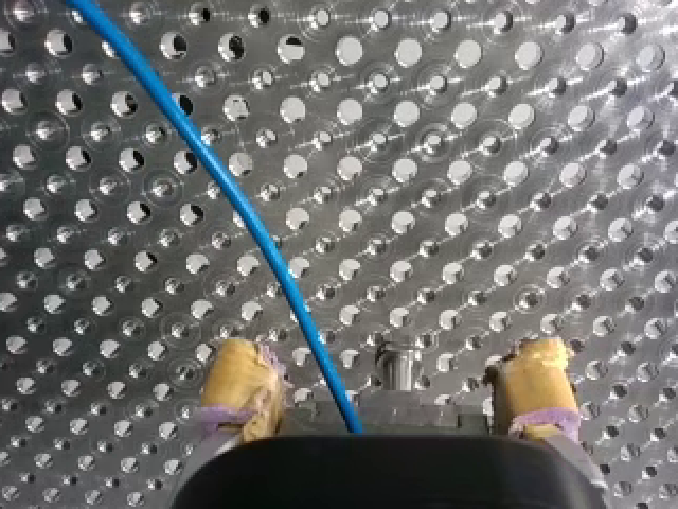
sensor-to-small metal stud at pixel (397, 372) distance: 247 millimeters
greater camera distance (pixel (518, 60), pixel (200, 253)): pixel (200, 253)
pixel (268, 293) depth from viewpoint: 255 millimeters
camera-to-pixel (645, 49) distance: 207 millimeters
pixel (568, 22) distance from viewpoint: 207 millimeters
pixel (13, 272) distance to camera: 264 millimeters
